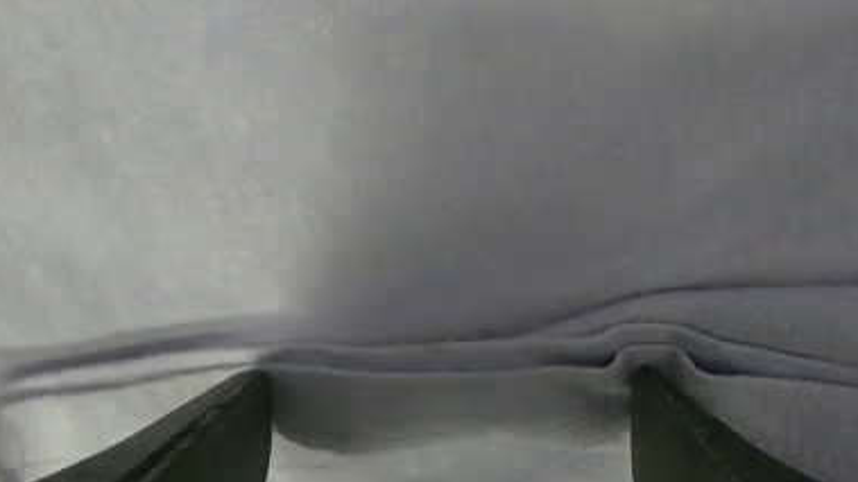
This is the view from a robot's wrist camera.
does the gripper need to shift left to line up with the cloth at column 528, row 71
No
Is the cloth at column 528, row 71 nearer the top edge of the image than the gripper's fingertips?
Yes
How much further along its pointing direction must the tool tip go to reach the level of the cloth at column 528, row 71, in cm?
2.6
